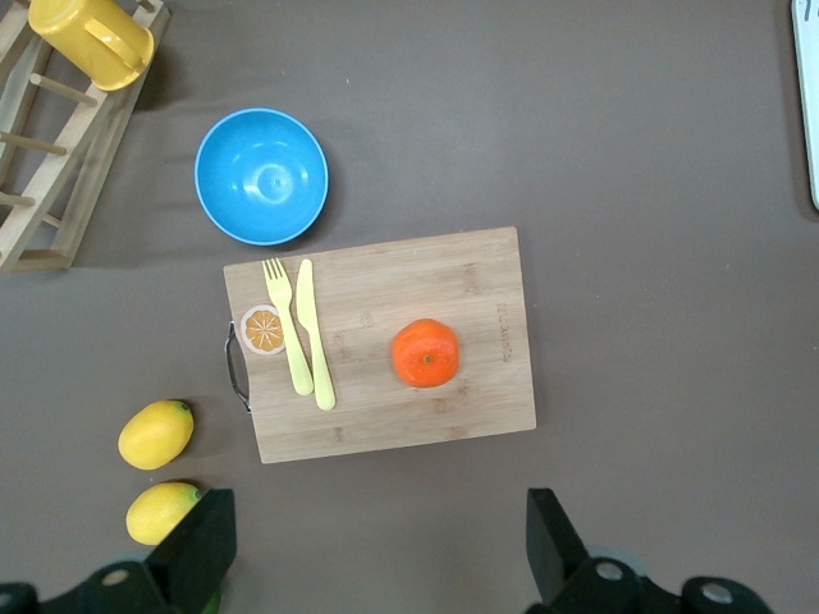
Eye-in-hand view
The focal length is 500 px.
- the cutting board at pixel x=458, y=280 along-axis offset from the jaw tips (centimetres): 39.5
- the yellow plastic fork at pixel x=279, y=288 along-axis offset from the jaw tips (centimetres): 38.8
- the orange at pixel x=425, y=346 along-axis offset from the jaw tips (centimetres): 34.1
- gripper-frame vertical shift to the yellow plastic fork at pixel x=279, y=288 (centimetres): 5.5 up
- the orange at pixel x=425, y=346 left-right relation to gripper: right
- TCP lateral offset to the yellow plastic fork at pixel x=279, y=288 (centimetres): 13.8 to the left
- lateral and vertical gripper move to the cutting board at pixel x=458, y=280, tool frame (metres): 0.060 to the right, 0.063 up
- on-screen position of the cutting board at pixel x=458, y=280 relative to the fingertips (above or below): above
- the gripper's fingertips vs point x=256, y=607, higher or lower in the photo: higher
